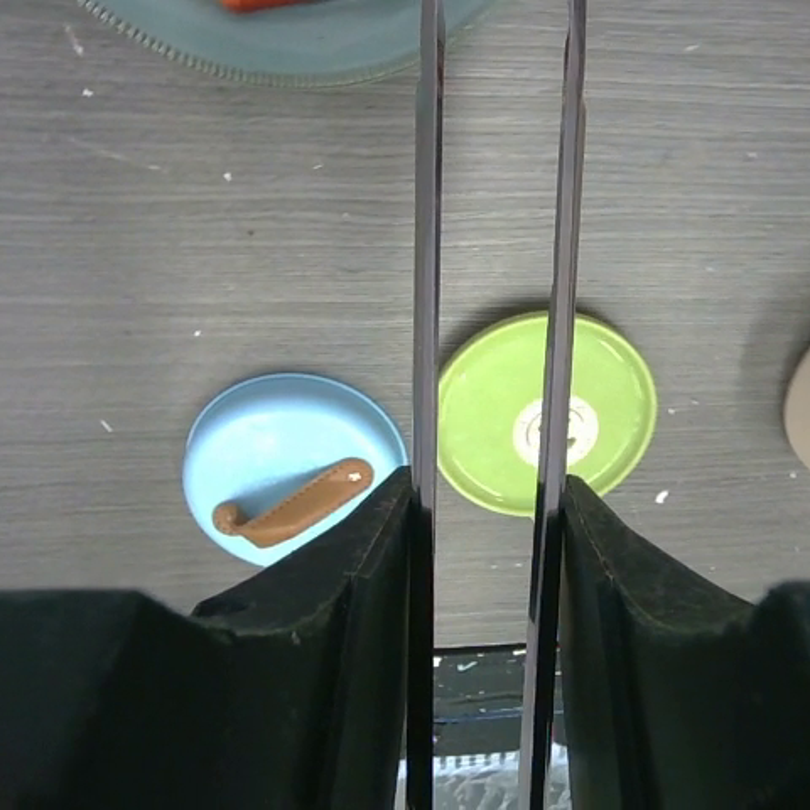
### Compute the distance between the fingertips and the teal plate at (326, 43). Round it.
The gap is 18 centimeters.

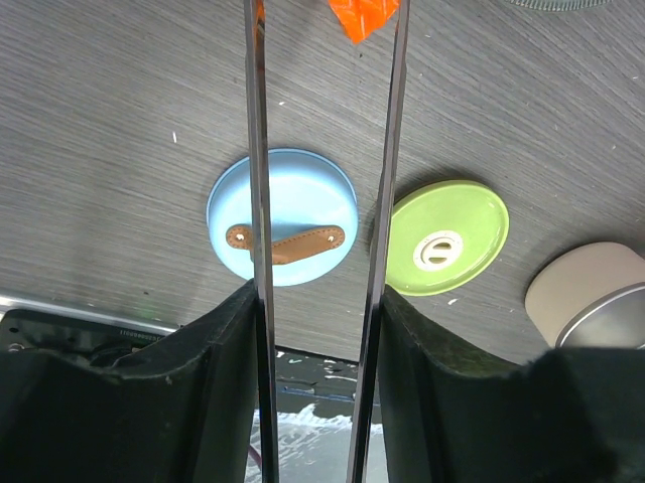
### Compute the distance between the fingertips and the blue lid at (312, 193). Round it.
The gap is 12 centimeters.

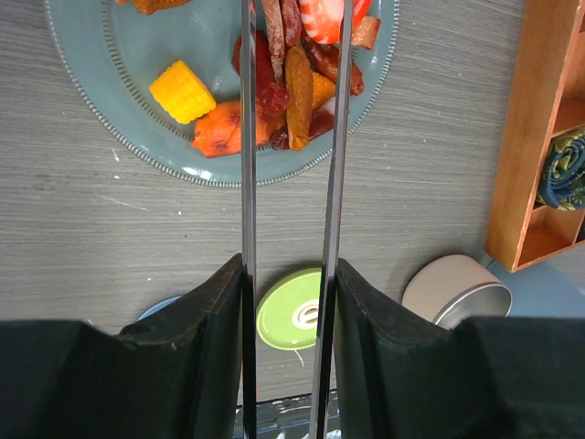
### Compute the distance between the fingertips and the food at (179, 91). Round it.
The gap is 13 centimeters.

